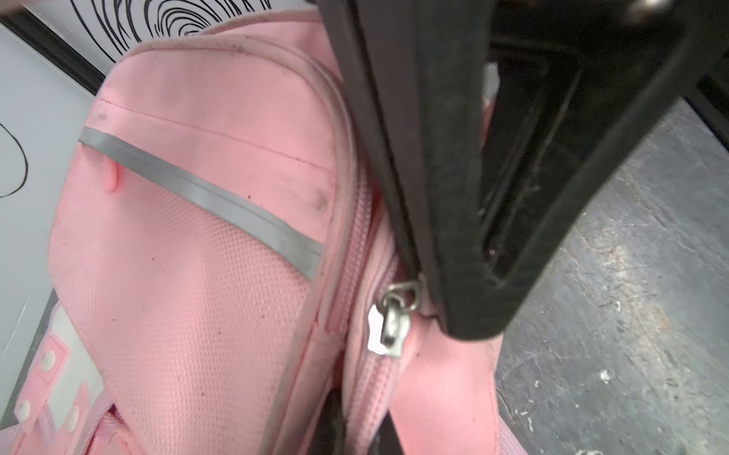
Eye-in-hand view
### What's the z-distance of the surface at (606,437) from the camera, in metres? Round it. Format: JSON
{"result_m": 0.17}

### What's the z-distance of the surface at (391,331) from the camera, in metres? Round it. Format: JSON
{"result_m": 0.07}

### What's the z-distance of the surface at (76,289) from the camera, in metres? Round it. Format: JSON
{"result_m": 0.18}

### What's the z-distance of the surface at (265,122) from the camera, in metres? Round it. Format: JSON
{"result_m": 0.09}

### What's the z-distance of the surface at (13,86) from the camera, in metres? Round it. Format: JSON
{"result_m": 0.45}

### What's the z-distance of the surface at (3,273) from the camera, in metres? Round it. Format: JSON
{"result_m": 0.39}

